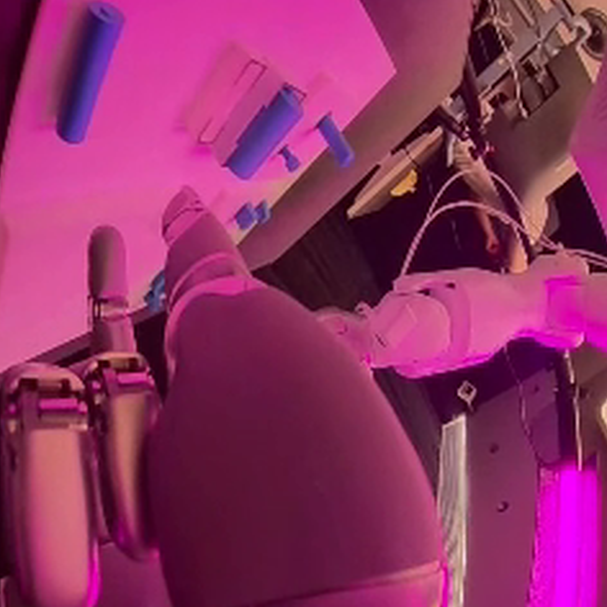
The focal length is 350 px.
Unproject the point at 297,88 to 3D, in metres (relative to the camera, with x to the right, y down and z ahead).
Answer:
(0.002, -0.112, 0.216)

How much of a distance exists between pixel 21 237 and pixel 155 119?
98 millimetres

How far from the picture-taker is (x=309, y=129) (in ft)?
1.079

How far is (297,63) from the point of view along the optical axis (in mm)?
231

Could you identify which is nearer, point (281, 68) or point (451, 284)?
point (281, 68)

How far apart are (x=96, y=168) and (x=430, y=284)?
1.454ft

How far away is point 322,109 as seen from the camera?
0.312 metres

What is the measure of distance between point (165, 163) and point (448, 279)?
0.413 m

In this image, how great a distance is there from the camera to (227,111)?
0.647ft

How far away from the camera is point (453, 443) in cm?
307.5

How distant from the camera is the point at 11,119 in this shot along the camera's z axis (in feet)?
0.322

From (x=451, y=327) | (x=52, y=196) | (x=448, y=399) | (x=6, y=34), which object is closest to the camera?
(x=6, y=34)

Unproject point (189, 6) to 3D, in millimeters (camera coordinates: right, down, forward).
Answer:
(-42, -108, 129)

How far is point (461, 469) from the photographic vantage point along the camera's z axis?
2.788m

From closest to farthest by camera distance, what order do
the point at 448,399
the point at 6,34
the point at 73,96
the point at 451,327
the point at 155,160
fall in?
the point at 6,34, the point at 73,96, the point at 155,160, the point at 451,327, the point at 448,399

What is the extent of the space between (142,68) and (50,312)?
210mm

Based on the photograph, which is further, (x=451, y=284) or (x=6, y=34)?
(x=451, y=284)

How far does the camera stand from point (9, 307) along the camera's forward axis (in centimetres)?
18.9

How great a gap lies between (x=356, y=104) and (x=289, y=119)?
202 mm

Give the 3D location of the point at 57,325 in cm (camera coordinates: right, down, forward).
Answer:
(-23.7, 1.5, 27.9)

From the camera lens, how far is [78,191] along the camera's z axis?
0.165 m

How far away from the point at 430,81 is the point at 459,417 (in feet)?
10.611

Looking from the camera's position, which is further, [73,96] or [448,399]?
[448,399]
